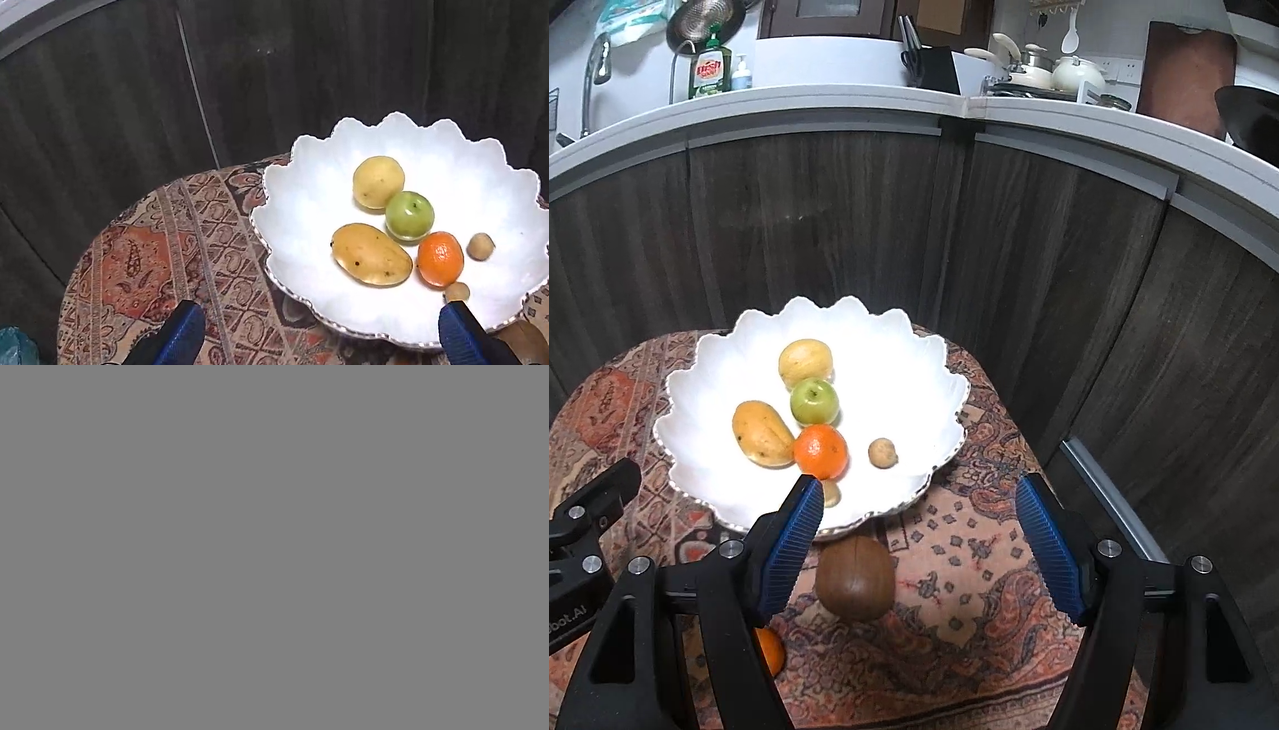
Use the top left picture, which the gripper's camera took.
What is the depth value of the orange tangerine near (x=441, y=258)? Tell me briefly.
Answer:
I'd say 26.9 centimeters.
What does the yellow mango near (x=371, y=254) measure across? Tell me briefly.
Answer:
My estimate is 4.8 centimeters.
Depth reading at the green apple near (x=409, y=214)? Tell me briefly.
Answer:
Roughly 30.5 centimeters.
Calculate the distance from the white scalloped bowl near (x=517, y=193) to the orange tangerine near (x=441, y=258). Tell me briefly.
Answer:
That's roughly 12.8 centimeters.
